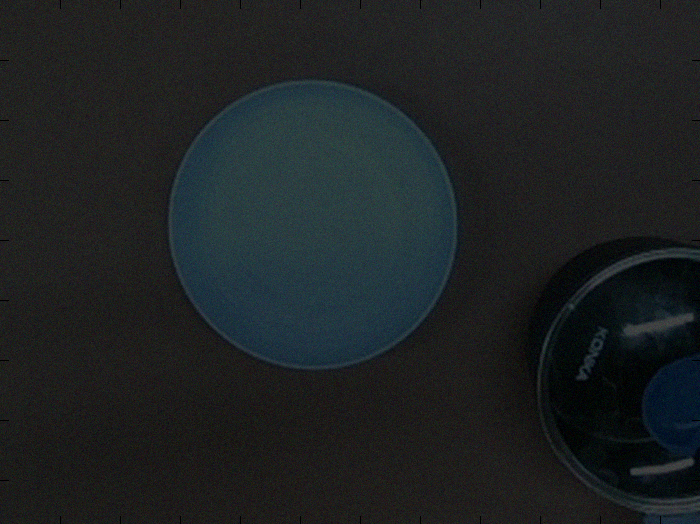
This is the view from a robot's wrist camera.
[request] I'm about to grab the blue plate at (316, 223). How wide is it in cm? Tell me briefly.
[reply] Around 20cm across.
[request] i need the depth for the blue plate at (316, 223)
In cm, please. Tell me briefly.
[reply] About 64cm.
